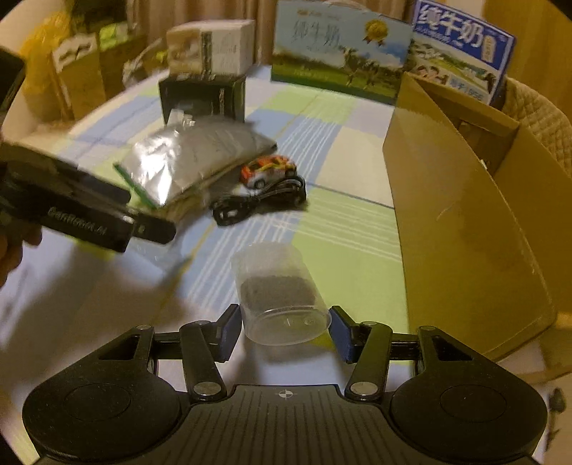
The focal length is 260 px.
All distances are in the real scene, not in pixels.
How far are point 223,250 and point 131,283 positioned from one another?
0.086m

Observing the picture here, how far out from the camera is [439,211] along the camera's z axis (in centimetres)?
16.9

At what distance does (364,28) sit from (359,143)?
277mm

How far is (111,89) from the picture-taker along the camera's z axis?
84.2 centimetres

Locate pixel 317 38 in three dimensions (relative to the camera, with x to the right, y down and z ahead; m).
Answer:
(0.066, -0.419, 0.411)

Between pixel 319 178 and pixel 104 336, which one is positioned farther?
pixel 319 178

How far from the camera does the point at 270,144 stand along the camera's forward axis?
311 mm

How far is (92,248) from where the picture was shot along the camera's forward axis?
21.4cm

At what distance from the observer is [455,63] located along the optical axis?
358 millimetres

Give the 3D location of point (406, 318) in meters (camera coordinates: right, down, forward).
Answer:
(0.101, 0.058, 0.200)

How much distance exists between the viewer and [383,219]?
0.270 metres

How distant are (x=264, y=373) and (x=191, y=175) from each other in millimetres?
178

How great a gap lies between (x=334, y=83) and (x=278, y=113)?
7.45 inches

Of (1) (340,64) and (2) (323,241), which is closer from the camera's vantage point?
(2) (323,241)

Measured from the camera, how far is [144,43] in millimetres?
917

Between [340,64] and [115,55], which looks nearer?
[340,64]

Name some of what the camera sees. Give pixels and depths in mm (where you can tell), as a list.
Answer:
- clear plastic cup (282, 300)
- open brown cardboard box (464, 214): 135 mm
- checked tablecloth (340, 229): 255 mm

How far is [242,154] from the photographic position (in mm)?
274
